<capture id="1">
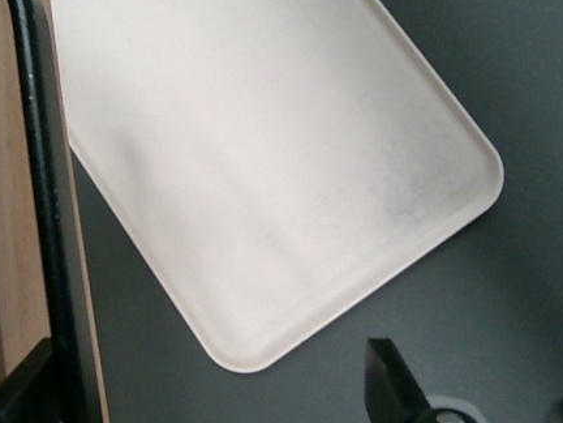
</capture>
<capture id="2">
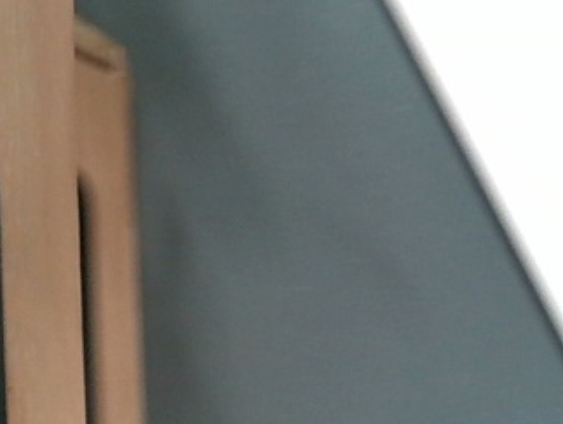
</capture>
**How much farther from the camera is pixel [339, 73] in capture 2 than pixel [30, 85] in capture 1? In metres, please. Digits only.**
0.239

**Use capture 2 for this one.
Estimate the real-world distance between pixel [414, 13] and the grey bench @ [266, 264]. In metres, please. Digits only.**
0.155

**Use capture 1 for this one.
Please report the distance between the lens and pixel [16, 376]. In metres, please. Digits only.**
0.117

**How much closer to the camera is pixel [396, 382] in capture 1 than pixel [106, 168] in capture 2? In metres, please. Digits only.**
0.243

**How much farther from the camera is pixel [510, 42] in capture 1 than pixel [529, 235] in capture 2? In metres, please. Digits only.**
0.058

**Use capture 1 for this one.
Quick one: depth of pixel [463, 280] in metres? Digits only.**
0.402

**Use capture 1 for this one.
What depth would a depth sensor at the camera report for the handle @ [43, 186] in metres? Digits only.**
0.127

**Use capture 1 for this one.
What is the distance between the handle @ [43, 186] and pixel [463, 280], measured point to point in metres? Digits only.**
0.346

